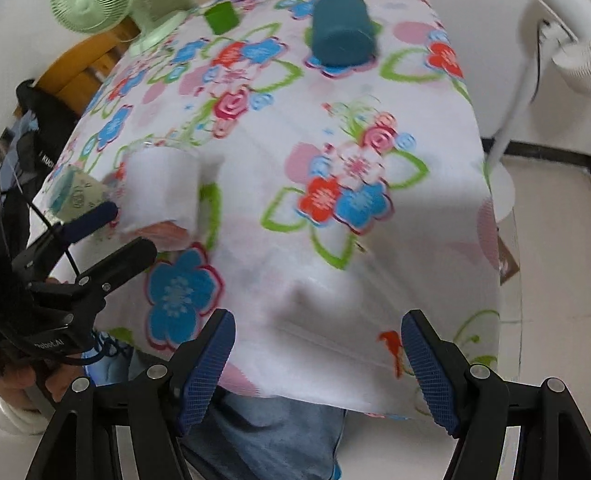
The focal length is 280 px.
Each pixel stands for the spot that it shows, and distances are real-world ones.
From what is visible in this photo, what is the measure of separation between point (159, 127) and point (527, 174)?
1.216m

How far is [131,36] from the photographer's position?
1.803ft

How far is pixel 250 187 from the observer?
23.1cm

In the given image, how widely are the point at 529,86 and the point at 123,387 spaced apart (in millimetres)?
795

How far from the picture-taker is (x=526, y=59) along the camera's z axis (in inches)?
17.80

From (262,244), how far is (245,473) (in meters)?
0.293

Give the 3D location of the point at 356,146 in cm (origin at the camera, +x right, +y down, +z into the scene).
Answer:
(4.8, -7.5, 21.4)

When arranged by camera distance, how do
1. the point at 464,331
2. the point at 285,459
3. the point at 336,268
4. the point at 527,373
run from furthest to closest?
1. the point at 527,373
2. the point at 285,459
3. the point at 336,268
4. the point at 464,331

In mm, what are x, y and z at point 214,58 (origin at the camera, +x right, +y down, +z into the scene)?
(-122, -261, 340)

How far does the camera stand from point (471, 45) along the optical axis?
19.30 inches

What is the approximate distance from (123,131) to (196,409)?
0.421 meters

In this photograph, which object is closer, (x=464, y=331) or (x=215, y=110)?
(x=464, y=331)

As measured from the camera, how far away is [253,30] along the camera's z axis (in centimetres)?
34.5

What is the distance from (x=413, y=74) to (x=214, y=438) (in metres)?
0.475

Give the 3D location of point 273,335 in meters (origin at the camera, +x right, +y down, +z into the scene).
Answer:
(-0.015, 0.064, 0.183)

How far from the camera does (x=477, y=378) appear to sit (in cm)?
6.4

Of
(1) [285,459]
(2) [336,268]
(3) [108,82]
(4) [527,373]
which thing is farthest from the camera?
(4) [527,373]

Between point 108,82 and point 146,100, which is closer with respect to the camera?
point 146,100

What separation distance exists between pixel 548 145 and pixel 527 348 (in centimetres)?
77.2

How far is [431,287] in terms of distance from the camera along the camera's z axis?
0.533 feet

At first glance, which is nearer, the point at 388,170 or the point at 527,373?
the point at 388,170

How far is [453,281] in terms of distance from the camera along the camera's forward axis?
15.9cm

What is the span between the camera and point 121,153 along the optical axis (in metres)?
0.328
